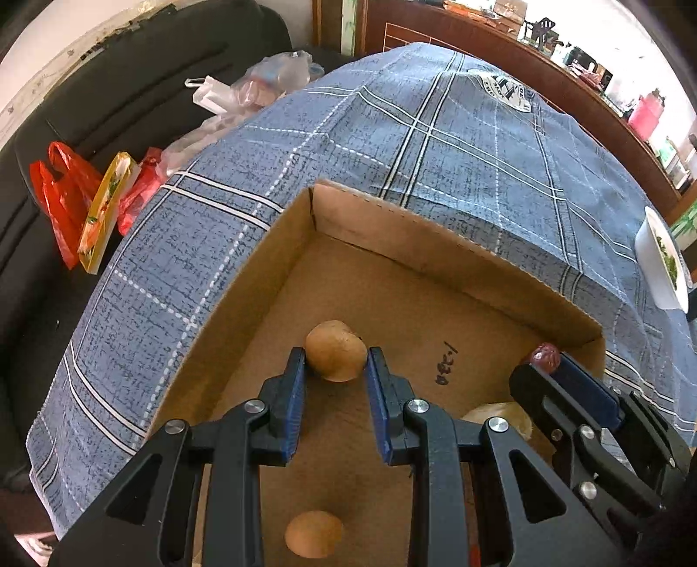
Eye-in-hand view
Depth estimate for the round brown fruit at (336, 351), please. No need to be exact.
11cm.

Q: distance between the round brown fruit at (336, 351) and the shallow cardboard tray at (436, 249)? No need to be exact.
7cm.

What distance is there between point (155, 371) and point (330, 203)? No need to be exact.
13cm.

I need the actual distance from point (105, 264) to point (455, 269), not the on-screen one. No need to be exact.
72cm.

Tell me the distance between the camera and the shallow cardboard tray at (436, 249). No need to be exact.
13cm.

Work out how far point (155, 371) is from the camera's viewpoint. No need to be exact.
11cm.

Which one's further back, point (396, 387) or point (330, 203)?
Point (330, 203).

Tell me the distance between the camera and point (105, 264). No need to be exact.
48cm.

